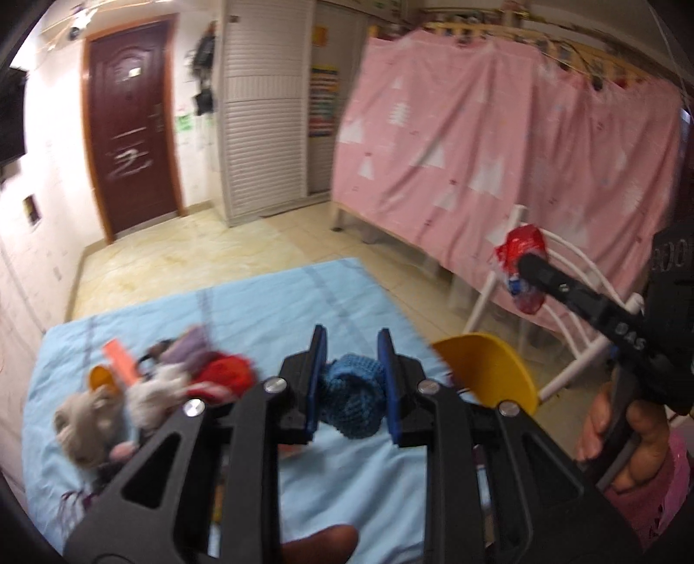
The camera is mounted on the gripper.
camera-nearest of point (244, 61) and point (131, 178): point (244, 61)
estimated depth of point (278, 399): 3 inches
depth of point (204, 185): 87 inches
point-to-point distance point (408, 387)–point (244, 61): 85 inches
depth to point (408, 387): 3 inches
